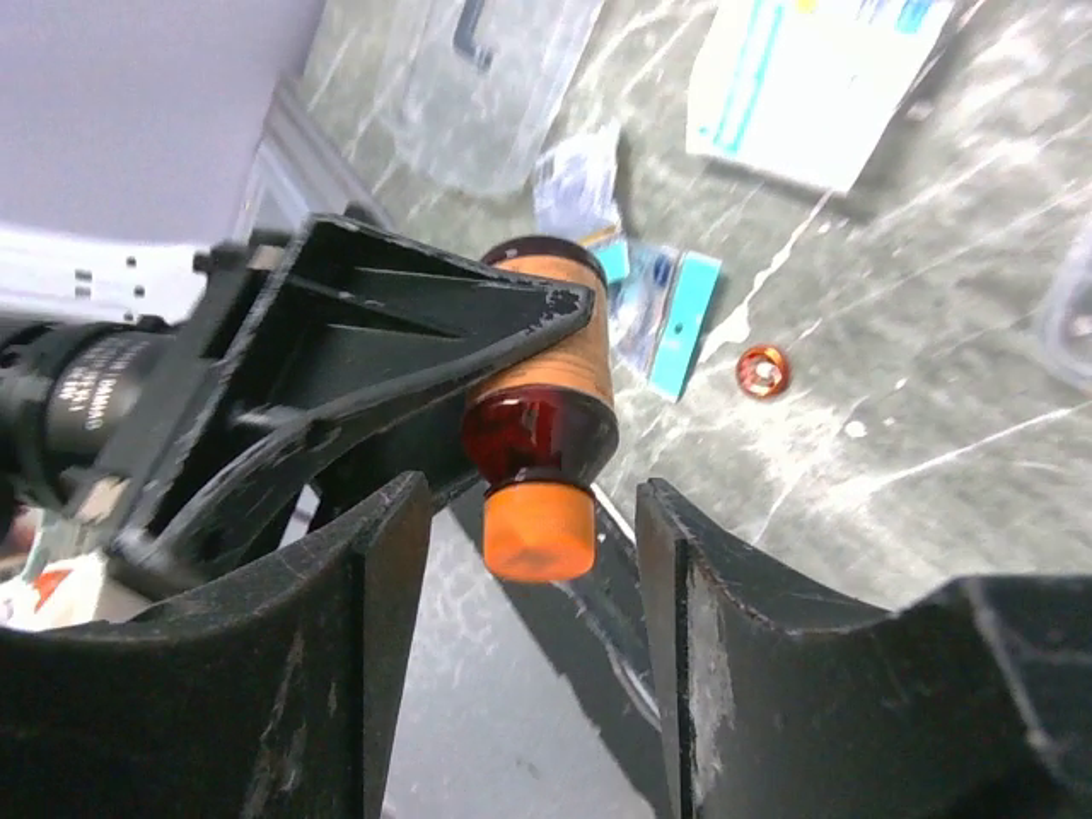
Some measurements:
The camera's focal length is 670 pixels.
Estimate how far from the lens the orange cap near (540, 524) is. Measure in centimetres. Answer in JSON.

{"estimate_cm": 16.3}

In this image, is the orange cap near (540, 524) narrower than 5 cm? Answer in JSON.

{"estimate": true}

